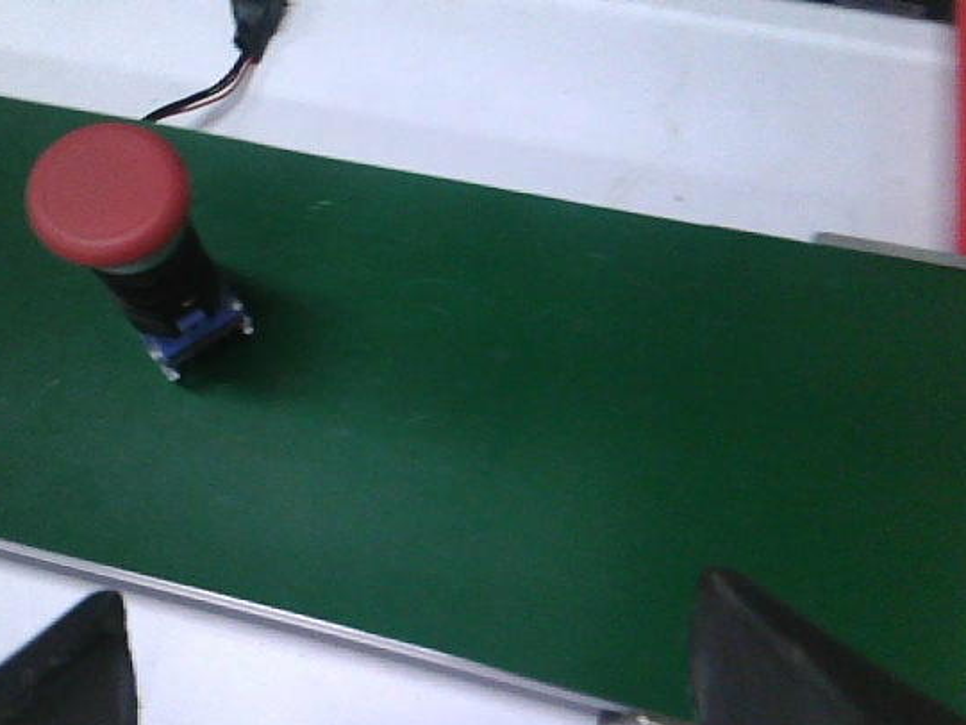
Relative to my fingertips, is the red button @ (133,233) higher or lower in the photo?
higher
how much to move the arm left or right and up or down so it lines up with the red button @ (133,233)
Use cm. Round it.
left: 6 cm and up: 4 cm
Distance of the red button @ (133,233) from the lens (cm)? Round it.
19 cm
